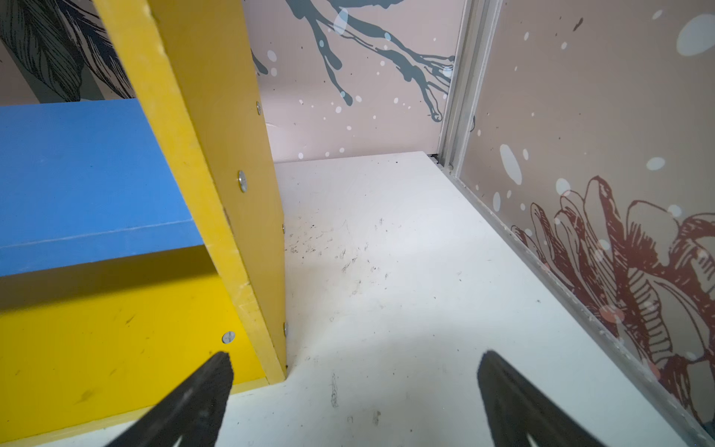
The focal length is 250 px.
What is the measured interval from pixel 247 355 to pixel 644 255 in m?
0.344

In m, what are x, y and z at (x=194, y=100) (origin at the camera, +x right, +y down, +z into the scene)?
(-0.054, -0.037, 0.084)

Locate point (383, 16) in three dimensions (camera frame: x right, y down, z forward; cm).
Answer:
(4.1, -28.8, 38.0)

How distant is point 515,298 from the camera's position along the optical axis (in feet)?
0.794

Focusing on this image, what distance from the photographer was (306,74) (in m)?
0.408

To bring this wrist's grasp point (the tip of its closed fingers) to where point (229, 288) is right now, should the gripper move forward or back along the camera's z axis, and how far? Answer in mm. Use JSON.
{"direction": "forward", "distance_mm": 28}

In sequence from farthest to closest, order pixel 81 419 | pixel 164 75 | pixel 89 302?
1. pixel 89 302
2. pixel 81 419
3. pixel 164 75

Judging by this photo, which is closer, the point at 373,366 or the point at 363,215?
the point at 373,366

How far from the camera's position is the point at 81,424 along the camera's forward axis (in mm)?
159

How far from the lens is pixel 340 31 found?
0.383 metres

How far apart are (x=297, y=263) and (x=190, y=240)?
17.7 centimetres

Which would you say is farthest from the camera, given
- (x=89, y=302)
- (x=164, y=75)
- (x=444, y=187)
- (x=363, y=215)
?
(x=444, y=187)

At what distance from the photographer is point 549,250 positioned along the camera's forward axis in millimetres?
322

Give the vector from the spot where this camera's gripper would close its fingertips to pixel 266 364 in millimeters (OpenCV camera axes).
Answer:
(-59, 40, 74)

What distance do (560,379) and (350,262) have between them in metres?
0.195

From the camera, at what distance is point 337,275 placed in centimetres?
26.3

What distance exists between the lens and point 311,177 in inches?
16.56

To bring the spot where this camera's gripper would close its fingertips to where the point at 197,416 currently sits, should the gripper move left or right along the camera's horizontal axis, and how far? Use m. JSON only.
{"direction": "left", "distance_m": 0.046}

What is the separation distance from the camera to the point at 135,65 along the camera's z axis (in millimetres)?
68

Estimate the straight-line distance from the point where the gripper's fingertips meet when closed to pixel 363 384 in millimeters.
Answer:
112

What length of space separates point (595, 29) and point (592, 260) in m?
0.214

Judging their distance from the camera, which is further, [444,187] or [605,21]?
[444,187]

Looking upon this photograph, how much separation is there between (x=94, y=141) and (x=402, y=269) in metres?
0.259

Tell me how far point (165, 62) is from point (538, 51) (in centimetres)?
38.9

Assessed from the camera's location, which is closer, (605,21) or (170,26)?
(170,26)

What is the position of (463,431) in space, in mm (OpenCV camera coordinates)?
(71, 130, 165)

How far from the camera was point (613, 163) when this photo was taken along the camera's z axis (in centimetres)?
23.8
